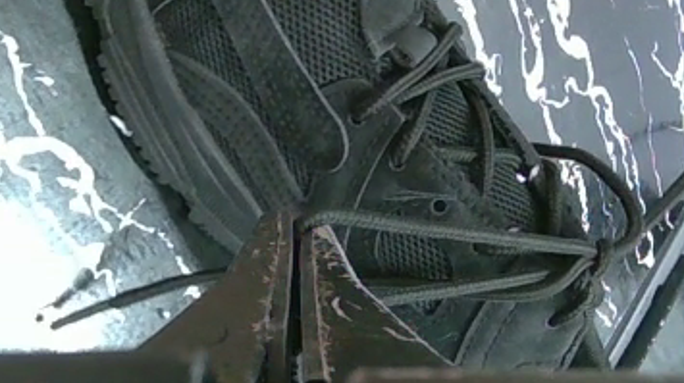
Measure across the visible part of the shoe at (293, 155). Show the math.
True span ≈ 9.9 cm
Edge pixels: (206, 229), (451, 23)
Span in the image = sqrt((451 - 206)^2 + (229 - 23)^2) = 320 px
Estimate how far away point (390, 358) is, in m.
0.08
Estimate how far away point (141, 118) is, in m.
0.22
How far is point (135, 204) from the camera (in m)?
0.23
